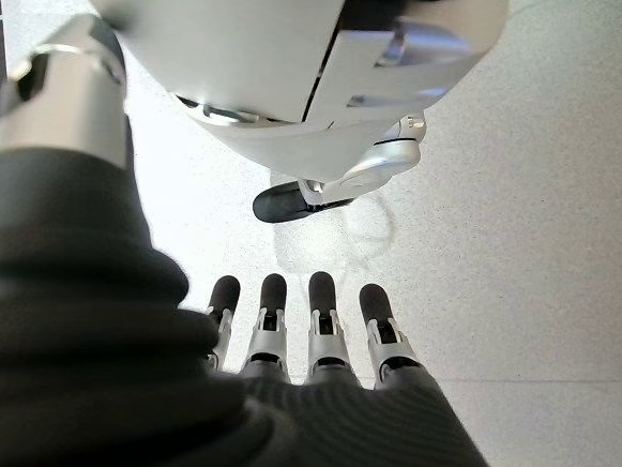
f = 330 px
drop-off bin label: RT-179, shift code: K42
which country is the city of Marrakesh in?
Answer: Morocco
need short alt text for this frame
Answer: Robotic hand over a pale speckled surface
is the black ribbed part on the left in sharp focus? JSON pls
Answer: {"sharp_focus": false, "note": "it looks blurry"}
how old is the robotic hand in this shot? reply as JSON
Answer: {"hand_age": null, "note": "can't tell from a photo"}
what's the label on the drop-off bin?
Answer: The drop-off bin label is RT-179.
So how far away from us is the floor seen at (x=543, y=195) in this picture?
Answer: 632 millimeters
